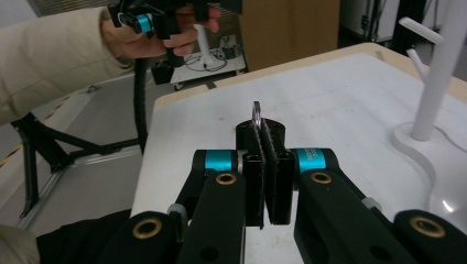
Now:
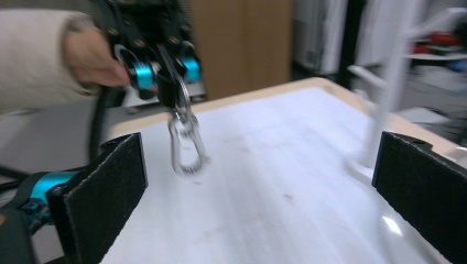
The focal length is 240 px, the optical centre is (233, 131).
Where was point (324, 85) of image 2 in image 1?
[374, 50]
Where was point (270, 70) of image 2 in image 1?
[316, 39]
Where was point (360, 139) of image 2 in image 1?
[413, 108]
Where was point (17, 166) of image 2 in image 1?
[84, 137]
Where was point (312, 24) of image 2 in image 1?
out of view
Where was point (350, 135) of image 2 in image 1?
[401, 105]
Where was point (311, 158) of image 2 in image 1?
[351, 130]
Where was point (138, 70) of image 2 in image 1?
moved
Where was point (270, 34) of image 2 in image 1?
out of view
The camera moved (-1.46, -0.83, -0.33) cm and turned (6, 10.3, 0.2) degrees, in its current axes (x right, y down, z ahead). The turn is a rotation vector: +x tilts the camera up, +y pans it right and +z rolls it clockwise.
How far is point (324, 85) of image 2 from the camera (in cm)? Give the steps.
Match in image 1: (374, 50)
Lens distortion: small
With the camera's turn undone = (374, 50) rotated by (-6, -10.3, -0.2) degrees = (318, 82)
Parallax in x = 318 - 324 = -6 px, too small to triangulate
Depth ≈ 67.7 cm
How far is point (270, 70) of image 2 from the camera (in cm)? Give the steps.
Match in image 1: (316, 39)
Lens distortion: small
With the camera's turn undone = (316, 39) rotated by (-6, -10.3, -0.2) degrees = (268, 70)
Parallax in x = 268 - 270 = -2 px, too small to triangulate
Depth ≈ 230.9 cm
